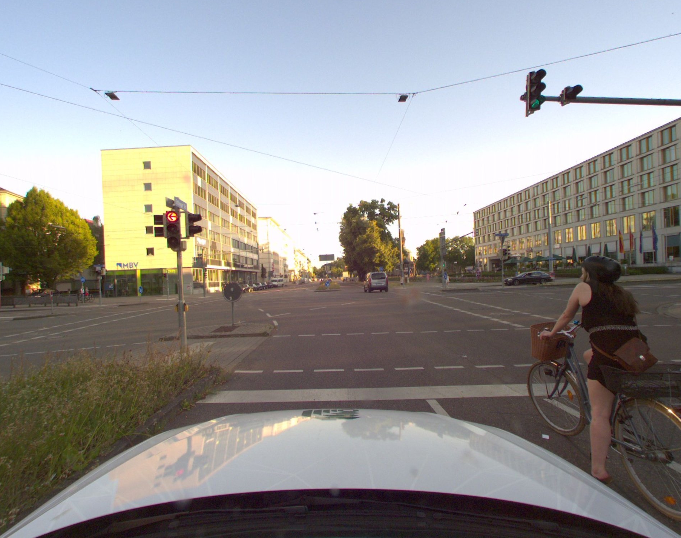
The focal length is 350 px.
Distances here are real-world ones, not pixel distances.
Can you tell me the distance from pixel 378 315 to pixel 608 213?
244ft

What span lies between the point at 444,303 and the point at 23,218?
53936 millimetres

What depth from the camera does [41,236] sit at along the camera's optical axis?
142 feet

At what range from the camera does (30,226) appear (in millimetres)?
44984

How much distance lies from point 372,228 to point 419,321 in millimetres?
48425

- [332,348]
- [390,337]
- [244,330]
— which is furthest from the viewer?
[244,330]

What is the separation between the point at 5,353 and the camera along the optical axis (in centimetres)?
923

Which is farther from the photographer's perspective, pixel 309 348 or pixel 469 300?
pixel 469 300

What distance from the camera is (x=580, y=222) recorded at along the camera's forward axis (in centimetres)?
7579

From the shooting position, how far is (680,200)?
54932mm

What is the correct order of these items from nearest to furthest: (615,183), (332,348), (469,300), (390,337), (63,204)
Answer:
(332,348) → (390,337) → (469,300) → (63,204) → (615,183)

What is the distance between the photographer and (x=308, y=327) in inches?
438

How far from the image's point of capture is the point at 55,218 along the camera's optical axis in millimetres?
46081

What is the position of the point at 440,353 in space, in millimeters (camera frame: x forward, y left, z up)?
(7135, -2008, -1705)

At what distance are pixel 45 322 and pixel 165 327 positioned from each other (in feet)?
30.6

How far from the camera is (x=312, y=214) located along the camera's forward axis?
21.5 meters

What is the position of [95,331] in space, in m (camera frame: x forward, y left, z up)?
(13.05, 9.52, -2.38)

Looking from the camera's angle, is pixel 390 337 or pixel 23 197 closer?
pixel 390 337

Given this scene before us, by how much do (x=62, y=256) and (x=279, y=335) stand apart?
5202 centimetres

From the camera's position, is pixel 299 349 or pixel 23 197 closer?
pixel 299 349

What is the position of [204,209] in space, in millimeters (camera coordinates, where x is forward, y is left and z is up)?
(58700, 23314, 9902)

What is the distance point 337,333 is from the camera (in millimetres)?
9931

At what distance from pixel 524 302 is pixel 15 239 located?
55.0 metres
